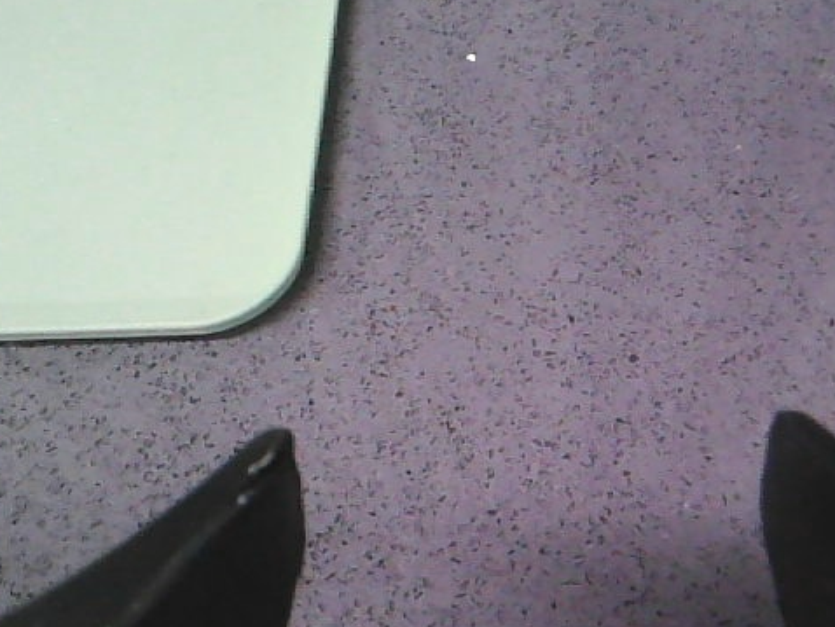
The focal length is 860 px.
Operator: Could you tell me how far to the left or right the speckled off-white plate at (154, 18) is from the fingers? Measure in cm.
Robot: left: 18.0
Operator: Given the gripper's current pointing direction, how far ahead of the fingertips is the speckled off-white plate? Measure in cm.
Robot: 31.8
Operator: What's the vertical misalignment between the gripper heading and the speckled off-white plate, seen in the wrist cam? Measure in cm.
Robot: up: 3.0
